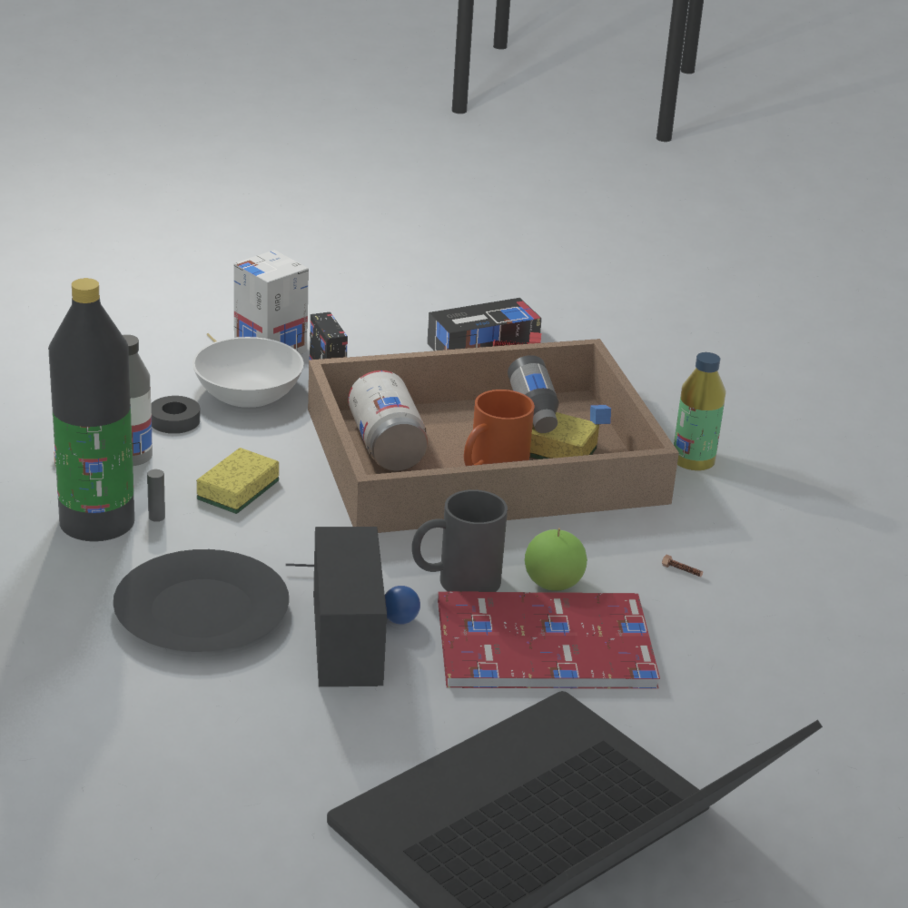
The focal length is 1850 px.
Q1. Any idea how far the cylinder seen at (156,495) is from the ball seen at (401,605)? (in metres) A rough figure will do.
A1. 0.3

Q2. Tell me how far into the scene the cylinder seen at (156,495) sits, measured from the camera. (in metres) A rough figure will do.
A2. 2.2

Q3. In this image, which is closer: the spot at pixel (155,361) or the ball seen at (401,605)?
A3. ball seen at (401,605)

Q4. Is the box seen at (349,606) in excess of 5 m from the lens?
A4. no

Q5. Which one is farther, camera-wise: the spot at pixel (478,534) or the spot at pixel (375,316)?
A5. spot at pixel (375,316)

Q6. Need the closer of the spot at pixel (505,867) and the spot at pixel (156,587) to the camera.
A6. spot at pixel (505,867)

